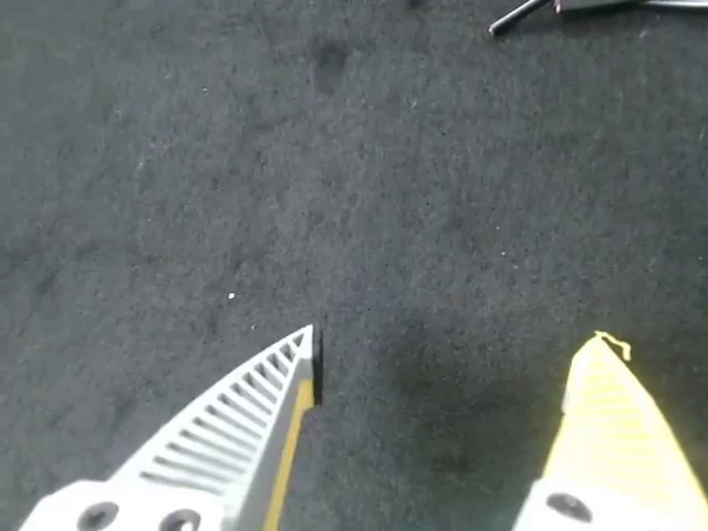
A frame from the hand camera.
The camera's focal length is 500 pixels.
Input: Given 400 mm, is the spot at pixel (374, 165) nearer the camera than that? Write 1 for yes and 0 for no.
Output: 1
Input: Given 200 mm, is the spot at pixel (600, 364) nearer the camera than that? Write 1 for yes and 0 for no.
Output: 1
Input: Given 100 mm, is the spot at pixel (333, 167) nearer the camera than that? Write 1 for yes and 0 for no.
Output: 0
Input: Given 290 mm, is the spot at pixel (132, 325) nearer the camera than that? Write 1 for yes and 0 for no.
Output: 1
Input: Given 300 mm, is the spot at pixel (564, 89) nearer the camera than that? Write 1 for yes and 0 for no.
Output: 1
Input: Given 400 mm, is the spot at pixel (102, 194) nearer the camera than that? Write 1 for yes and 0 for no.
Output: 1
